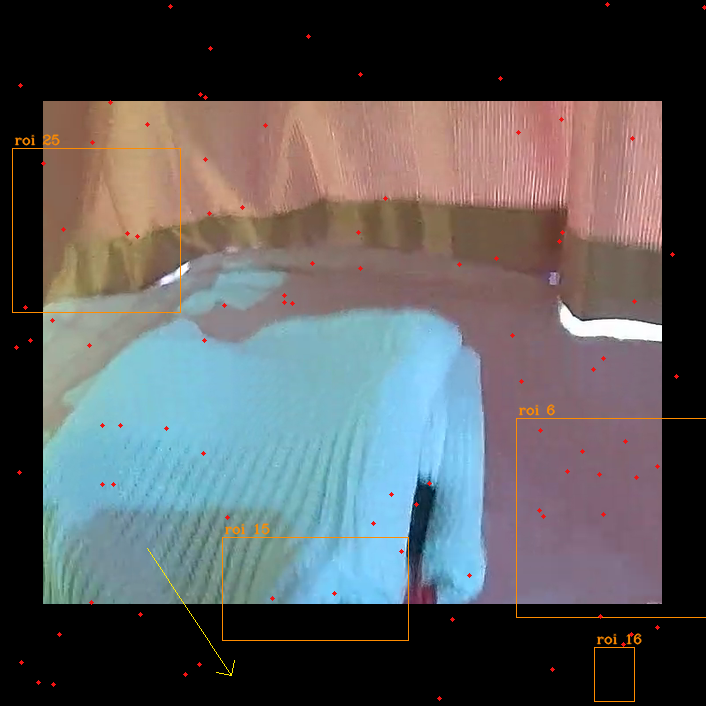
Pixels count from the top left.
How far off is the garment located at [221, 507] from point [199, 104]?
0.425 metres.
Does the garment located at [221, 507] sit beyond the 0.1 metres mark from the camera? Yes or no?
Yes.
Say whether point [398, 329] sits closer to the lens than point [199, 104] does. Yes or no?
Yes.
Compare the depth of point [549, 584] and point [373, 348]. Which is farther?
Point [373, 348].
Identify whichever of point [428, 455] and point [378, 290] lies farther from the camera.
Point [378, 290].
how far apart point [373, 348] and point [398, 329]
0.022 metres.
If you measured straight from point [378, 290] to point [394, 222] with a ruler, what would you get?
0.071 metres.
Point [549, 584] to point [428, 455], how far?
0.081 metres.
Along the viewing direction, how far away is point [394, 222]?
0.522 metres.
